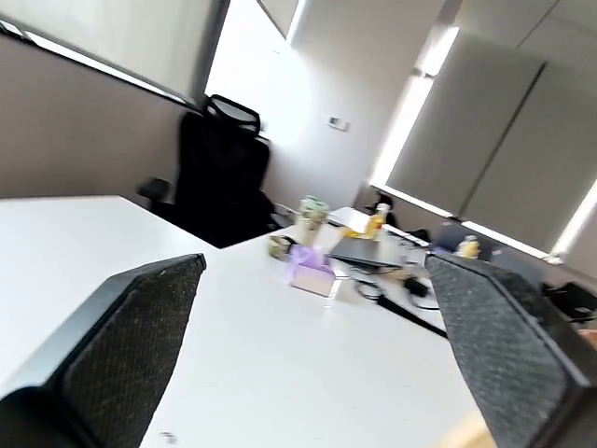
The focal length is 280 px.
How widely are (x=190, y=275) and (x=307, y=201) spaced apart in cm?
74.6

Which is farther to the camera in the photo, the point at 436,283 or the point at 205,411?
the point at 205,411

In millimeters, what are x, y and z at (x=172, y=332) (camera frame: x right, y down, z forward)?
(-37, 24, 77)

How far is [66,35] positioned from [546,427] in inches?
60.80

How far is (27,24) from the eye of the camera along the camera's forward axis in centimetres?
89.3

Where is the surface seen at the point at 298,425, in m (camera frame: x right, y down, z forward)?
(-0.010, 0.200, 0.312)

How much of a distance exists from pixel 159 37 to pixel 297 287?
1465 millimetres

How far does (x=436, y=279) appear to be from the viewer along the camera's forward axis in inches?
3.49

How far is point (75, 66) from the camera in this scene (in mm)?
968

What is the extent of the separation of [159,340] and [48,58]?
129.4 cm

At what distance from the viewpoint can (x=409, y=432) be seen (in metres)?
0.365

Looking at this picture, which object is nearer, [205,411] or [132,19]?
[205,411]

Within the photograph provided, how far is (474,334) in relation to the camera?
2.73 inches

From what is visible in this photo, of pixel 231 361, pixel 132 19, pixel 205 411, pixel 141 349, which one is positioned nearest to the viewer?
pixel 141 349

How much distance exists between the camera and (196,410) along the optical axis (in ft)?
0.927

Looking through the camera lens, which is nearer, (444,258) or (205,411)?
(444,258)

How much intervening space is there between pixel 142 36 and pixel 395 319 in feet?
5.171

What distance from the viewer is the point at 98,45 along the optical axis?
44.27 inches

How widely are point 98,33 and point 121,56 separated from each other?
126 mm

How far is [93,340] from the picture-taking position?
0.051 meters

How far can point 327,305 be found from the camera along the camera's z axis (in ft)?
1.931

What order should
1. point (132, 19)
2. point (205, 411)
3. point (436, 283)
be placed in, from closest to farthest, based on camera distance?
1. point (436, 283)
2. point (205, 411)
3. point (132, 19)

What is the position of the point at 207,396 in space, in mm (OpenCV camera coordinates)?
(-106, 162, 300)
